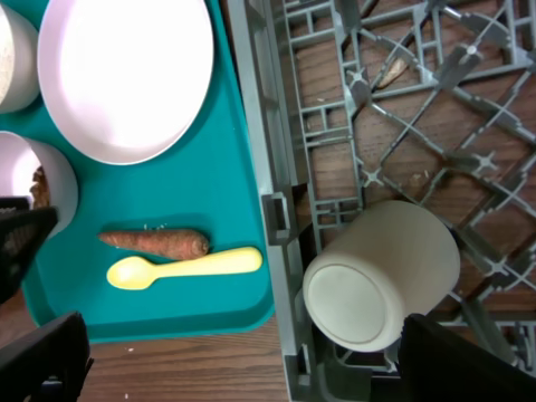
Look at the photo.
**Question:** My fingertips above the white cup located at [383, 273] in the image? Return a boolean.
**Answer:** False

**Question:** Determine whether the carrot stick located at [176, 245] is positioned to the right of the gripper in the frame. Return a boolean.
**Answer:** False

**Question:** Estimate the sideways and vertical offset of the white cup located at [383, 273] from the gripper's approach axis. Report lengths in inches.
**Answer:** 2.6 inches right, then 1.3 inches down

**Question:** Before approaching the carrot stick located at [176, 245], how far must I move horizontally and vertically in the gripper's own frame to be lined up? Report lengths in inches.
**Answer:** 2.3 inches left, then 3.8 inches down

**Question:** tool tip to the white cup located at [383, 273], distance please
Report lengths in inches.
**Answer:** ~4.0 inches

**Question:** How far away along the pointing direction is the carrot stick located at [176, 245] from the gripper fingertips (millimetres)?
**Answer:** ~197 millimetres

